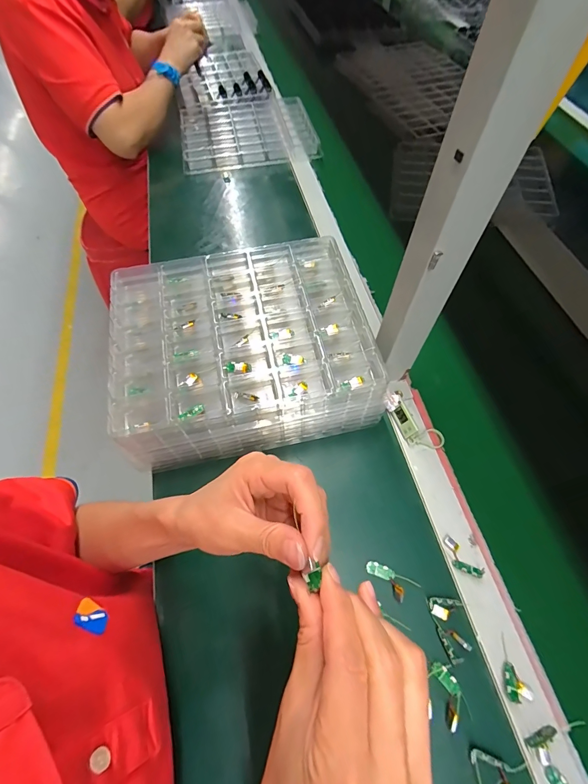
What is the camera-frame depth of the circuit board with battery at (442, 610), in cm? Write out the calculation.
Edges: (427, 605), (462, 605)
Actual size parallel to the image plane ≈ 3.4 cm
Size in pixels = 462 - 427 = 35 px
Focal length ≈ 350 px
Depth = focal length × actual size / size in pixels = 350 × 3.4 / 35 = 34.0 cm
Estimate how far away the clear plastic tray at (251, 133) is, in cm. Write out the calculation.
Edges: (181, 152), (318, 136)
Actual size parallel to the image plane ≈ 31.3 cm
Size in pixels = √((318 - 181)² + (152 - 136)²) = 138 px
Depth = focal length × actual size / size in pixels = 350 × 31.3 / 138 = 79.4 cm
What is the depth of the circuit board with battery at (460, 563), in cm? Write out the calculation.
Edges: (442, 538), (482, 577)
Actual size parallel to the image plane ≈ 5.9 cm
Size in pixels = √((482 - 442)² + (577 - 538)²) = 56 px
Depth = focal length × actual size / size in pixels = 350 × 5.9 / 56 = 36.9 cm
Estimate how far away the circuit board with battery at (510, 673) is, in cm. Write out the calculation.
Edges: (501, 635), (533, 698)
Actual size parallel to the image plane ≈ 6.5 cm
Size in pixels = √((533 - 501)² + (698 - 635)²) = 71 px
Depth = focal length × actual size / size in pixels = 350 × 6.5 / 71 = 32.0 cm
